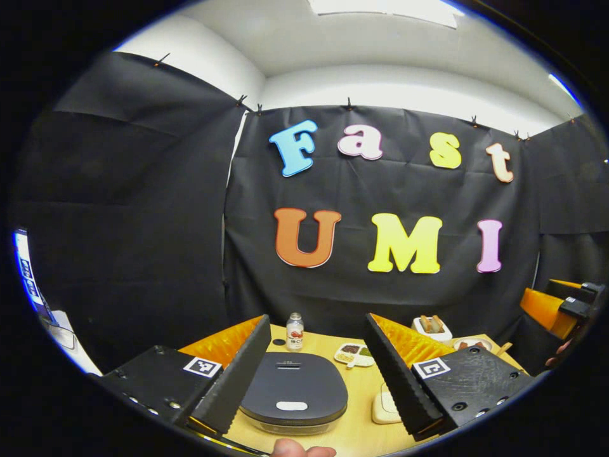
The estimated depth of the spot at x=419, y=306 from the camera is 738 mm.
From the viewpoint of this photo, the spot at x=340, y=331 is 816 mm away.
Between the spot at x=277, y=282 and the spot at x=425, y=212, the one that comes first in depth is the spot at x=425, y=212.
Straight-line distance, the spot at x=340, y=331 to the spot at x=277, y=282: 398 mm.
